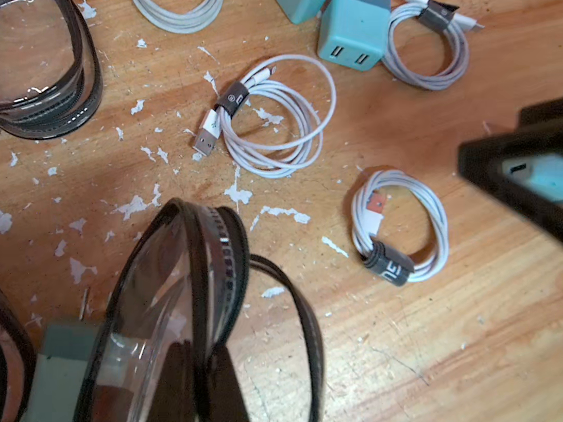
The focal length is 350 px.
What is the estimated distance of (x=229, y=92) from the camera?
21.5 centimetres

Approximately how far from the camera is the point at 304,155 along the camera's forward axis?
23.5cm

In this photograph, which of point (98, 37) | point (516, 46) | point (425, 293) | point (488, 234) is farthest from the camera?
point (516, 46)

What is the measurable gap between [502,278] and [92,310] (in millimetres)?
256

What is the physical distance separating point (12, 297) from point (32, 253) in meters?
0.023

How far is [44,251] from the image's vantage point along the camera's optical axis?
0.575 ft

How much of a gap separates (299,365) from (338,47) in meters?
0.189

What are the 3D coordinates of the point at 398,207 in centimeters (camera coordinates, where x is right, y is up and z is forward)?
(7.3, 0.4, 25.2)

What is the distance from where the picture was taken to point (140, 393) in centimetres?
11.1

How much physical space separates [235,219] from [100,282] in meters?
0.114

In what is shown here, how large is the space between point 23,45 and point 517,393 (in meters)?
0.366

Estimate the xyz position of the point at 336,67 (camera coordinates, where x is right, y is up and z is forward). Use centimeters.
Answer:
(3.8, 9.8, 25.6)

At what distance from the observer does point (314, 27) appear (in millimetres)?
257

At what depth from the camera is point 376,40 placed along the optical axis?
9.45 inches

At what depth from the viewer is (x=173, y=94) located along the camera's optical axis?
0.214 m

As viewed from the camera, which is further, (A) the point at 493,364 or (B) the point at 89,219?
(A) the point at 493,364

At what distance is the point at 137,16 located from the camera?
215mm

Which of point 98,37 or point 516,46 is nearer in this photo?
point 98,37

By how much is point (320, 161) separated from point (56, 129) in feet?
0.551

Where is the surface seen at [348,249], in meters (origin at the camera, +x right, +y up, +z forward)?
(0.039, -0.021, 0.235)

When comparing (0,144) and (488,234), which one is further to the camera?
(488,234)

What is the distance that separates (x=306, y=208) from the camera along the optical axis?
231mm

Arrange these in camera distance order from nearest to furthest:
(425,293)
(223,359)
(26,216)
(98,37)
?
(223,359) → (26,216) → (98,37) → (425,293)
